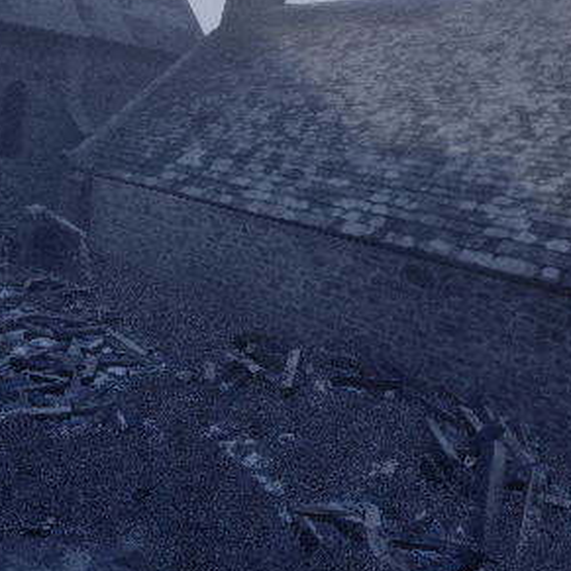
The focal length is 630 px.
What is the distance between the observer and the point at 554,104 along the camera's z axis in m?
13.2

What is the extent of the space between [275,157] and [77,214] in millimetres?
7401

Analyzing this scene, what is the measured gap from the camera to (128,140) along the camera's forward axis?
19.2 meters

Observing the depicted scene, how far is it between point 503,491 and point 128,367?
6.31 m

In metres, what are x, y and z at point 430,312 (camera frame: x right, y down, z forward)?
(2.53, 0.42, 12.09)

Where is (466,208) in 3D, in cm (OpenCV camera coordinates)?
(323, -149, 1219)

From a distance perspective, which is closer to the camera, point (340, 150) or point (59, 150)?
point (340, 150)

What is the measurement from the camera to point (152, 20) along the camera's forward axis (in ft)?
76.5

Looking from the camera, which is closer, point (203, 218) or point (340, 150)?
point (340, 150)

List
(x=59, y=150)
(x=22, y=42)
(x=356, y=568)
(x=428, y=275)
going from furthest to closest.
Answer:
(x=59, y=150), (x=22, y=42), (x=428, y=275), (x=356, y=568)

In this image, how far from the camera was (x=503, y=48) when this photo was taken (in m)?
15.3

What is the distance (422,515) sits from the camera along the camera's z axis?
858 centimetres

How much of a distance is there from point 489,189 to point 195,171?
755 centimetres

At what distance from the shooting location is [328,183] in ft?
46.3

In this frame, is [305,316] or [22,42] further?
[22,42]

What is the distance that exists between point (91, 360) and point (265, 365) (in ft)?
10.5

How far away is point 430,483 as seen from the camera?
9.06 metres

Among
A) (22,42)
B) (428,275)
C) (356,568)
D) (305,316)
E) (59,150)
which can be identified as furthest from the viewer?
(59,150)

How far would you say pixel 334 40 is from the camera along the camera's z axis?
728 inches

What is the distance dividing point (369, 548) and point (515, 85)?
10.6 meters

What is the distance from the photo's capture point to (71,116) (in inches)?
786

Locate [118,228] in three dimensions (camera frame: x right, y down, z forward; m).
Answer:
(-5.08, -1.75, 18.30)

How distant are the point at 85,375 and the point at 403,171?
7629mm
